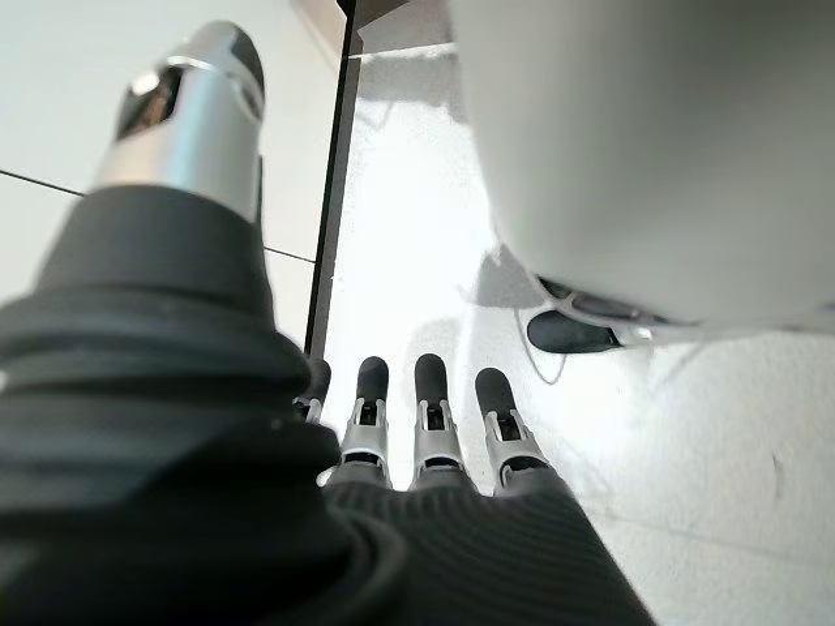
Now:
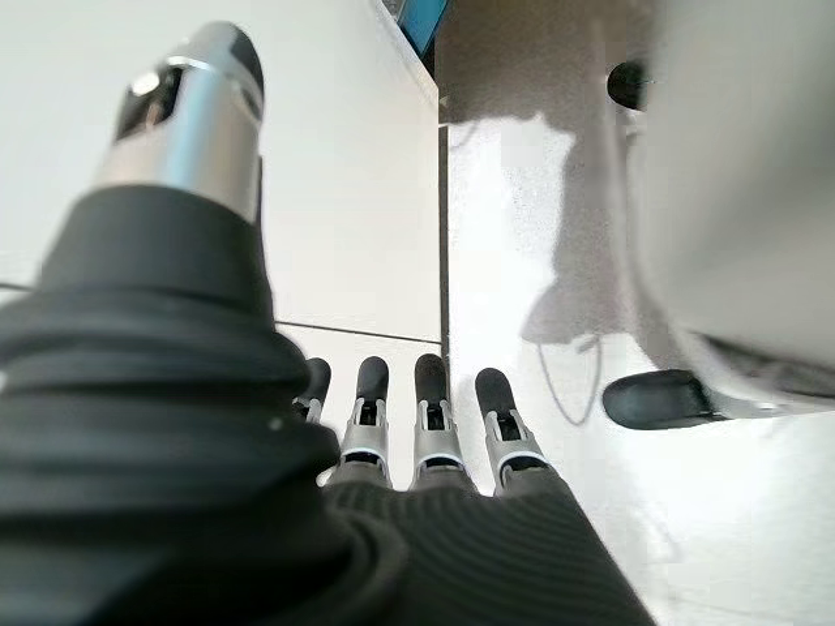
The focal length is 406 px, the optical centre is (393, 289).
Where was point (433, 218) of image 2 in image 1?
[321, 145]
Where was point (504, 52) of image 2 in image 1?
out of view
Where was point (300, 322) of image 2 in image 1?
hidden
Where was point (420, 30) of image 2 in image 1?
out of view
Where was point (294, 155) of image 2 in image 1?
[142, 52]
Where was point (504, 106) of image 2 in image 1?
[410, 46]
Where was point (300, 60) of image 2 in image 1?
out of view
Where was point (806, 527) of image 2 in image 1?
[550, 425]
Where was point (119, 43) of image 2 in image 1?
out of view
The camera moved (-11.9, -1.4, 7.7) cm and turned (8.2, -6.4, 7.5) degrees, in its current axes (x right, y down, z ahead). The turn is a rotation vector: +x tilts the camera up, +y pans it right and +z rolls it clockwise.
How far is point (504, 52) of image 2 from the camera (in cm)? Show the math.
Same point in image 1: out of view, so can't triangulate
Estimated depth ≈ 70.5 cm
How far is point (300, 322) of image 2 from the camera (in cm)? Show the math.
Same point in image 1: hidden, so can't triangulate
Estimated depth ≈ 33.2 cm
